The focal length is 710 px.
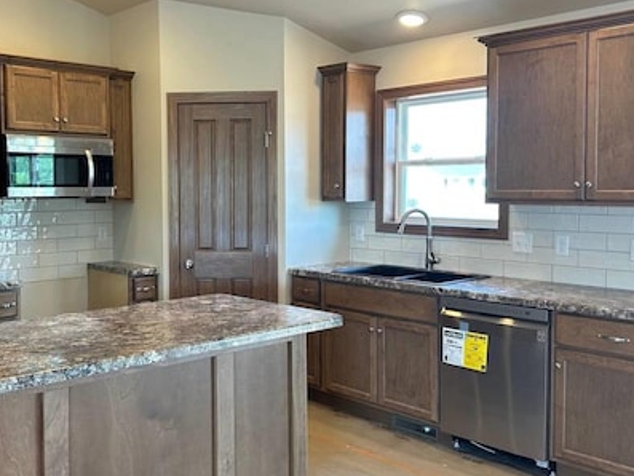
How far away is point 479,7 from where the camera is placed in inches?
166

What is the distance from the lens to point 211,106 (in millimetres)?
4697

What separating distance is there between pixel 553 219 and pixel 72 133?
3025 mm

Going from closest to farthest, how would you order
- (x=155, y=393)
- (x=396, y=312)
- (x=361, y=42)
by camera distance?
(x=155, y=393)
(x=396, y=312)
(x=361, y=42)

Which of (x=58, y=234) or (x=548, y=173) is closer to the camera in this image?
(x=548, y=173)

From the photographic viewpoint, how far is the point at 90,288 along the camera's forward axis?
5030 mm

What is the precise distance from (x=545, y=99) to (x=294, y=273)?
1898 mm

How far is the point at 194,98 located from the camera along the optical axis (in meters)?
4.66

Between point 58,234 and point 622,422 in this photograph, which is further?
point 58,234

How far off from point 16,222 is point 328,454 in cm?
255

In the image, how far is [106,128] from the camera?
15.5 ft

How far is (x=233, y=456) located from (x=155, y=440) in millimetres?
406

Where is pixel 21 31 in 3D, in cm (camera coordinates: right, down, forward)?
(-200, -140, 462)

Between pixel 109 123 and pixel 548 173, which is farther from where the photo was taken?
pixel 109 123

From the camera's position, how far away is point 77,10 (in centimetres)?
489

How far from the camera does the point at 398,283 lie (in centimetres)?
423

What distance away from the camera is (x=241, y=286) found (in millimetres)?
4797

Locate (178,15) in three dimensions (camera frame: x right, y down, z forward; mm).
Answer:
(-918, -1473, 4604)

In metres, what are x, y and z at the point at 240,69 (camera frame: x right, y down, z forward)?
(-0.52, -1.13, 4.72)

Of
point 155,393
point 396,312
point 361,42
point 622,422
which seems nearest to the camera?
point 155,393

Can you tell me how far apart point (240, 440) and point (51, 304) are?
8.23 ft

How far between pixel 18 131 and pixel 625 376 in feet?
11.8

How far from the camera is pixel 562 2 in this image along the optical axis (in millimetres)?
4018
